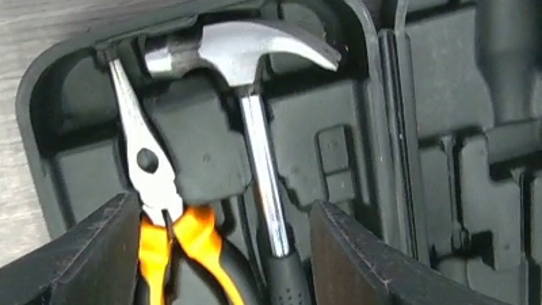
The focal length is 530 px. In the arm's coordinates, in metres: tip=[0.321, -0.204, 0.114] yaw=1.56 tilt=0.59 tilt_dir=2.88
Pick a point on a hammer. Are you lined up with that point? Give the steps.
Hammer: pixel (232, 49)
Going straight down, the gripper lands at: (191, 135)
Offset right in the picture ≈ 0.015 m
Offset up in the picture ≈ 0.035 m
Picture right, in the arm's axes = (cos(yaw), sin(yaw)) = (cos(1.56), sin(1.56)) = (0.011, 1.000)
Picture up, in the arm's axes = (-sin(yaw), cos(yaw)) = (-1.000, 0.011)
Move = offset right · picture right + offset up · picture up = 0.015 · (0.011, 1.000) + 0.035 · (-1.000, 0.011) = (-0.035, 0.015) m
Goal = tip + move = (0.321, -0.204) + (-0.035, 0.015) = (0.286, -0.189) m
Length of the move = √((-0.035)² + 0.015²) = 0.038 m
Lined up (within 0.02 m)? 0.038 ≥ 0.02, so no
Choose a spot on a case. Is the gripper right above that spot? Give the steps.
Case: pixel (484, 130)
Going straight down, the gripper lands at: (191, 135)
Offset right in the picture ≈ 0.138 m
Offset up in the picture ≈ -0.006 m
Picture right, in the arm's axes = (cos(yaw), sin(yaw)) = (cos(1.56), sin(1.56)) = (0.011, 1.000)
Picture up, in the arm's axes = (-sin(yaw), cos(yaw)) = (-1.000, 0.011)
Move = offset right · picture right + offset up · picture up = 0.138 · (0.011, 1.000) + (-0.006) · (-1.000, 0.011) = (0.008, 0.138) m
Goal = tip + move = (0.321, -0.204) + (0.008, 0.138) = (0.329, -0.066) m
Length of the move = √(0.008² + 0.138²) = 0.138 m
Lined up (within 0.02 m)? 0.138 ≥ 0.02, so no
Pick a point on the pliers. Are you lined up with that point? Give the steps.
Pliers: pixel (168, 222)
Going straight down, the gripper lands at: (191, 135)
Offset right in the picture ≈ -0.010 m
Offset up in the picture ≈ -0.042 m
Picture right, in the arm's axes = (cos(yaw), sin(yaw)) = (cos(1.56), sin(1.56)) = (0.011, 1.000)
Picture up, in the arm's axes = (-sin(yaw), cos(yaw)) = (-1.000, 0.011)
Move = offset right · picture right + offset up · picture up = -0.010 · (0.011, 1.000) + (-0.042) · (-1.000, 0.011) = (0.042, -0.010) m
Goal = tip + move = (0.321, -0.204) + (0.042, -0.010) = (0.363, -0.214) m
Length of the move = √(0.042² + (-0.010)²) = 0.043 m
Lined up (within 0.02 m)? 0.043 ≥ 0.02, so no
